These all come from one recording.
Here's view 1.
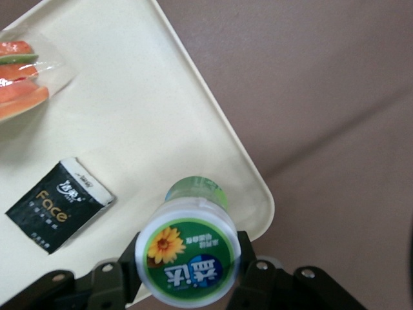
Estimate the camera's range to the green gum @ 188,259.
Roughly 12.6 cm.

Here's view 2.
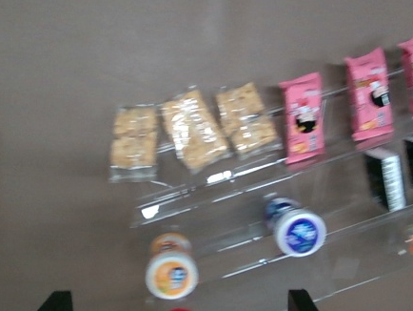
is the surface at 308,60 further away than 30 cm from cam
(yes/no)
Yes.

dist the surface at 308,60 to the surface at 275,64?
Roughly 5.4 cm.

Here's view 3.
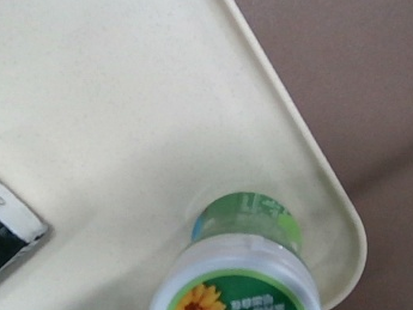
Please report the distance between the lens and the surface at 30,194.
Roughly 22.2 cm.

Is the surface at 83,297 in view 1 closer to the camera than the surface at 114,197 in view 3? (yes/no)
Yes.

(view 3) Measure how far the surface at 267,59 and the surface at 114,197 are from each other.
Roughly 9.5 cm.

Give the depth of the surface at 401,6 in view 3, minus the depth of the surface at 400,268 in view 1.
-4.7 cm.

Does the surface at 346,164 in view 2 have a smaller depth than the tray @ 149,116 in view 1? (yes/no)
No.

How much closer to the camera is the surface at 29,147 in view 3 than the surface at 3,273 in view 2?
35.6 cm.

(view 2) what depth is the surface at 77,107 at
Roughly 55.3 cm.

